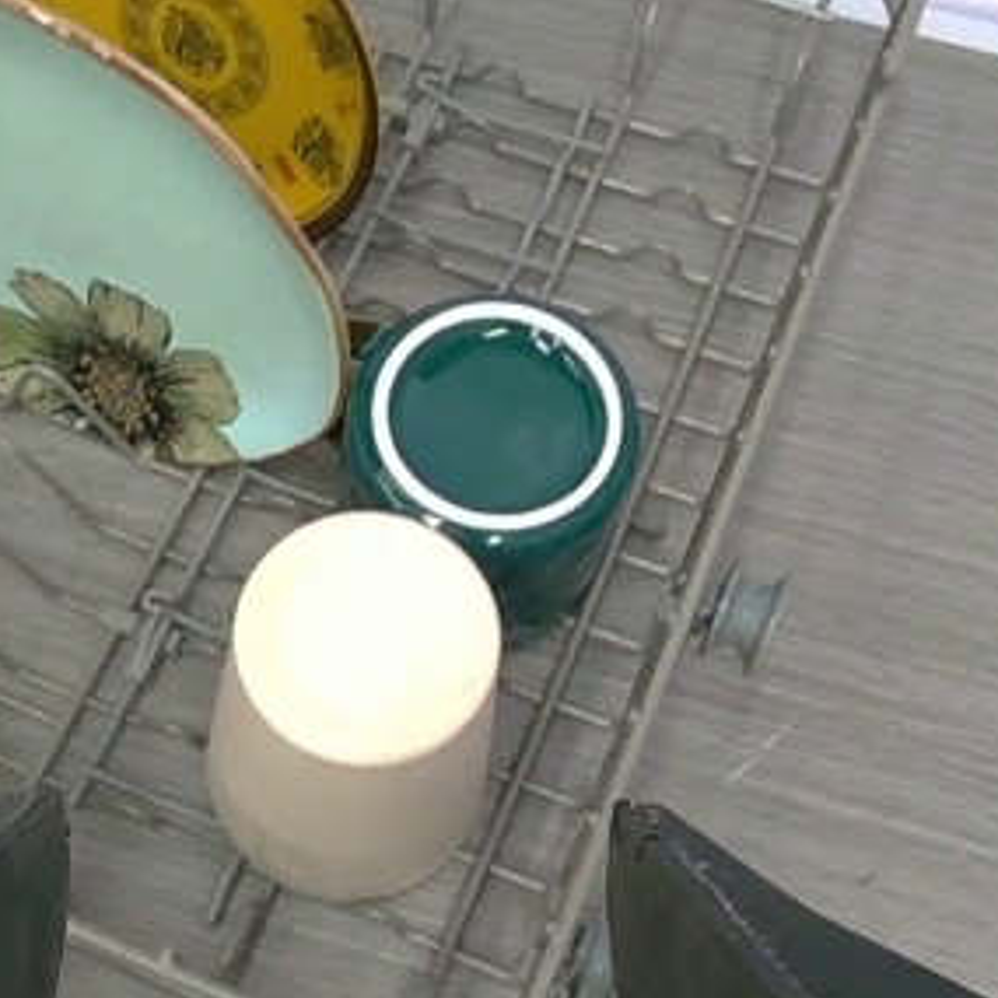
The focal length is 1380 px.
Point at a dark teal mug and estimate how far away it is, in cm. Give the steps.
Location: (491, 432)
Edge pixels: (377, 337), (610, 528)
Apparent size = √((610 − 377)² + (528 − 337)²) = 301 px
Actual size ≈ 8.4 cm
Depth = focal length × actual size / apparent size = 1380 × 8.4 / 301 = 38.5 cm
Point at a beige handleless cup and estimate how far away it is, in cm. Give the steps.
Location: (351, 698)
Edge pixels: (222, 680), (490, 733)
Apparent size = √((490 − 222)² + (733 − 680)²) = 273 px
Actual size ≈ 6.3 cm
Depth = focal length × actual size / apparent size = 1380 × 6.3 / 273 = 31.8 cm
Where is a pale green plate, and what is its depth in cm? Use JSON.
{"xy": [5, 197], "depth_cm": 40.1}
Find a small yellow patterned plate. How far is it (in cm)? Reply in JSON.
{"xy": [183, 1], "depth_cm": 44.3}
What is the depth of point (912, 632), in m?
0.451
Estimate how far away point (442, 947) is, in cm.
41.6
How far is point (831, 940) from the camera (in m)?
0.101
